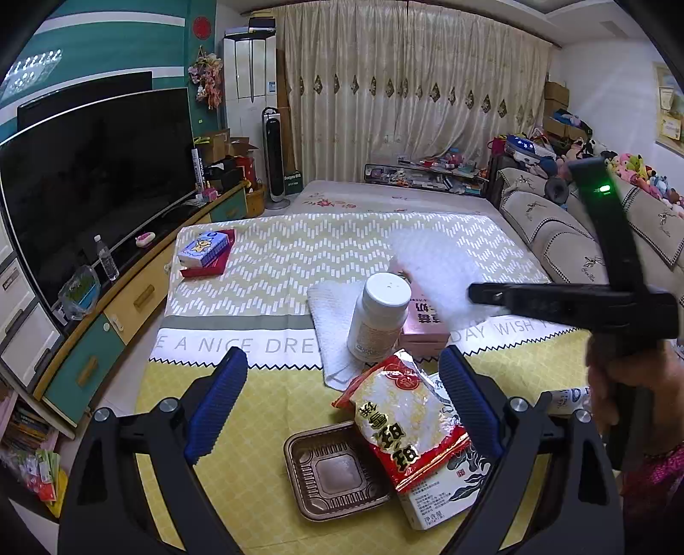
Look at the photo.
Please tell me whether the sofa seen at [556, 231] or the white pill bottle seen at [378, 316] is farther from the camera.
The sofa
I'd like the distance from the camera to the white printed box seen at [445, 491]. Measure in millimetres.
~125 millimetres
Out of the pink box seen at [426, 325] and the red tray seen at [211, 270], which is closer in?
The pink box
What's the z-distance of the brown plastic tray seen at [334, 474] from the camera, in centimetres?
~16.4 centimetres
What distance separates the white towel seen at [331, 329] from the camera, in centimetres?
~27.7 centimetres
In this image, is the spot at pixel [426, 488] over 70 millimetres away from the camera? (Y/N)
Y
